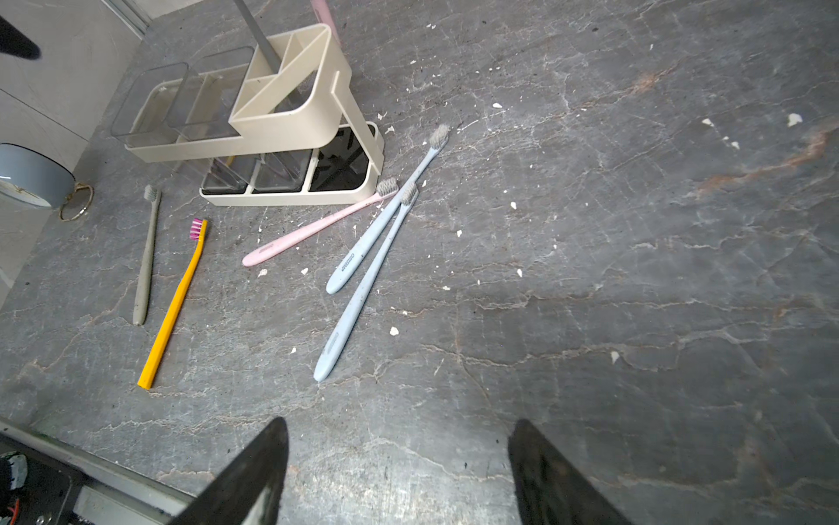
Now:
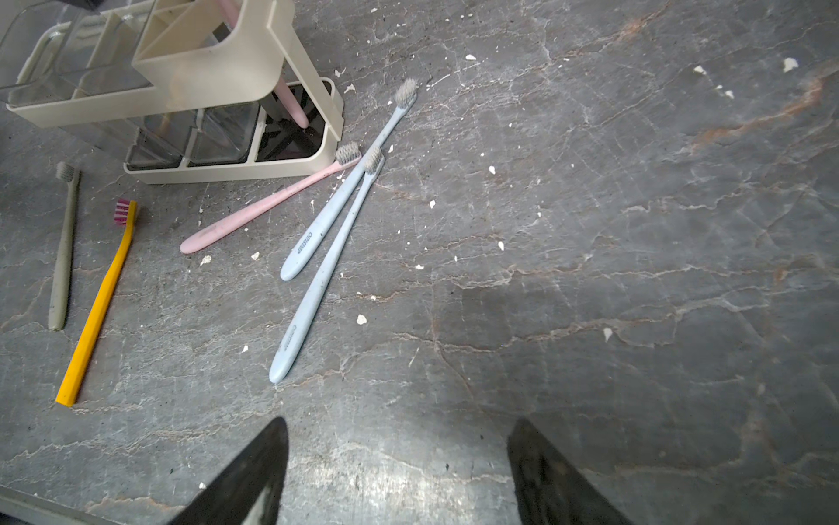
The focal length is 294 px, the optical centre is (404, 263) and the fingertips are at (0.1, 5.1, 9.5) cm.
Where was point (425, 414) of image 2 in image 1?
[448, 418]
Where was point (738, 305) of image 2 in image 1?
[738, 338]
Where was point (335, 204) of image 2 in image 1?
[374, 230]
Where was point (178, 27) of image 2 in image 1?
[265, 94]
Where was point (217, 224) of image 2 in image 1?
[274, 243]
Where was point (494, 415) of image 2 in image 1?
[509, 422]
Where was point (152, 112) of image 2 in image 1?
[235, 154]
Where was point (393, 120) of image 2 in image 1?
[427, 158]
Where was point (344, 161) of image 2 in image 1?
[383, 193]
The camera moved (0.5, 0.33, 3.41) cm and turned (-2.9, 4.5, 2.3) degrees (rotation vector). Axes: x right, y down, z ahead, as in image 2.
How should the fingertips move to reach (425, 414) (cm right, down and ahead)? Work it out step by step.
Match in image 1: (448, 418)
Lens distortion: small, but non-square pixels can throw off triangulation
Estimated depth ~ 18.9 cm
Right of the camera ~ 1.4 cm
Down from the camera ~ 9.1 cm
Offset = (right, down, depth) - fingertips = (1.4, 9.1, 18.9) - (0.1, 5.1, 9.5) = (1.3, 4.0, 9.4) cm
Between the fingers? no
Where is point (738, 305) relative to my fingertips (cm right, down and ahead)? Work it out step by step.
Match in image 1: (738, 338)
Lens distortion: small
With the camera's turn undone = (738, 338) rotated by (2.9, -4.5, -2.3) degrees = (689, 305)
Shift in x = 689 - 738 = -49 px
Pixels from centre = 689 - 404 = 285 px
Depth = (focal length * move right - pixels from centre * move ahead) / shift = (294 * 0.5 - 285 * 3.41) / (-49) = (147 - 971.85) / (-49) = -824.85 / (-49) = 16.8 cm
Right of the camera ~ 19.2 cm
Down from the camera ~ 2.3 cm
Offset = (right, down, depth) - fingertips = (19.2, 2.3, 16.8) - (0.1, 5.1, 9.5) = (19.1, -2.8, 7.3) cm
Between the fingers? no
